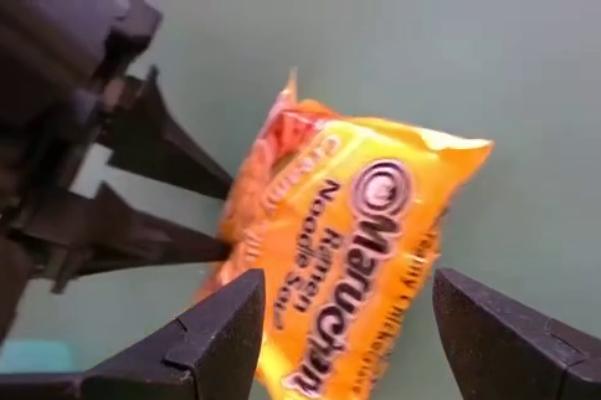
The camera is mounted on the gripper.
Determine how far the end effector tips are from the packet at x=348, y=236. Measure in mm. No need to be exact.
About 46 millimetres.
